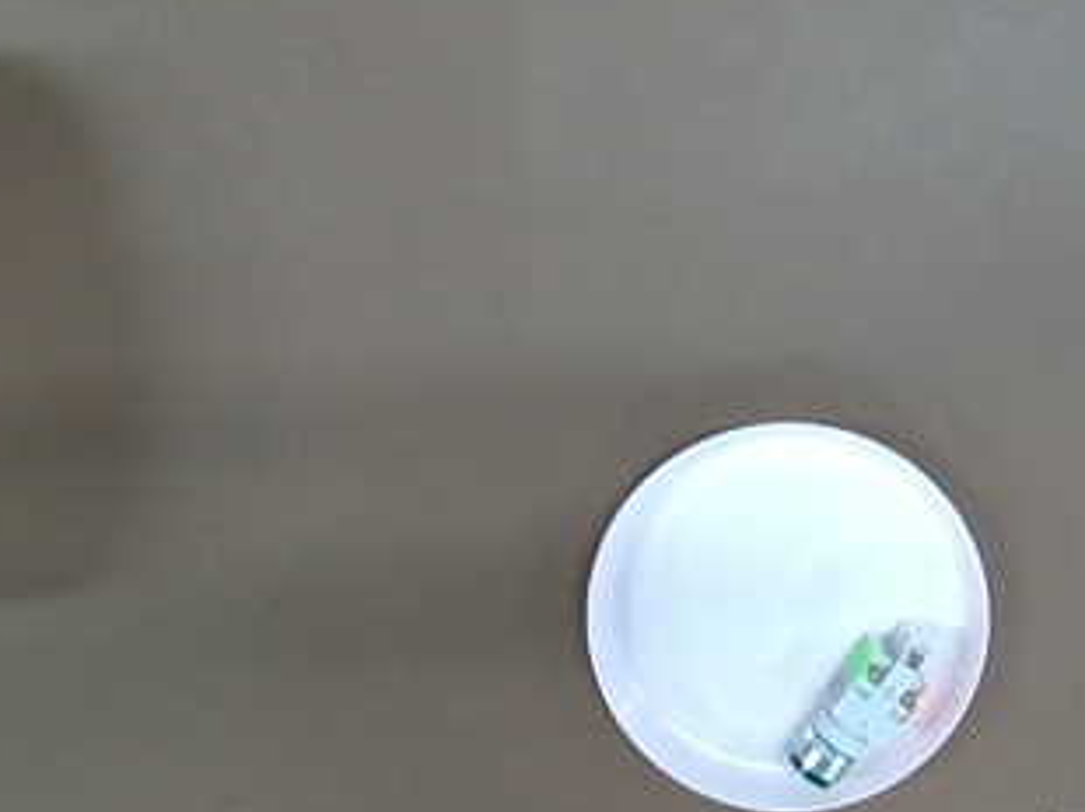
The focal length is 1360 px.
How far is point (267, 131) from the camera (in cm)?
61.3
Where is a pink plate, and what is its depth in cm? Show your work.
Position in the image: (712, 596)
Edge pixels: (586, 619), (992, 619)
Size in the image = 992 − 586 = 406 px
Physical size ≈ 18.6 cm
Depth = focal length × physical size / size in the image = 1360 × 18.6 / 406 = 62.3 cm
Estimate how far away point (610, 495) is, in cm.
63.0
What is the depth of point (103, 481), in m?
0.635
